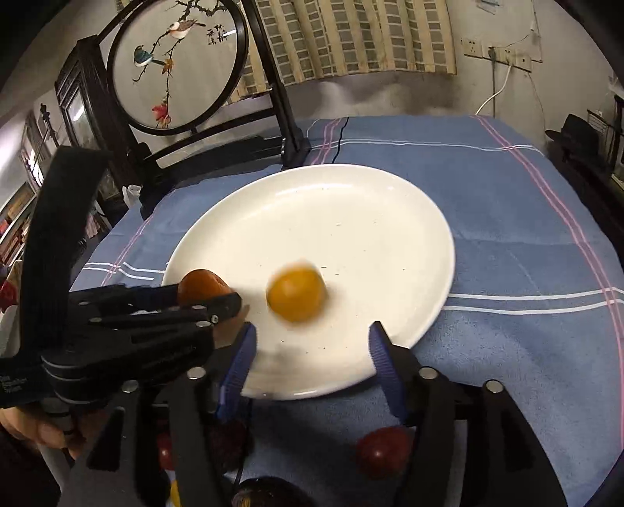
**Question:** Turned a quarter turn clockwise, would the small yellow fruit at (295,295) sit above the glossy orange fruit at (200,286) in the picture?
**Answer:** No

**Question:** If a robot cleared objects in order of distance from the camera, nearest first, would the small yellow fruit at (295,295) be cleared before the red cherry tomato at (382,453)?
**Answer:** No

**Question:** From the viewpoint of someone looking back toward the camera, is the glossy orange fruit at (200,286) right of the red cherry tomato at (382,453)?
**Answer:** Yes

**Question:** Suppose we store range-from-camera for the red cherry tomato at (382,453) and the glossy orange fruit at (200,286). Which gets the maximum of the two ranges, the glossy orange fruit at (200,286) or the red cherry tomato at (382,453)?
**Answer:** The glossy orange fruit

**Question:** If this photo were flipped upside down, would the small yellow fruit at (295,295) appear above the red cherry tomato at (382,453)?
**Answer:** No

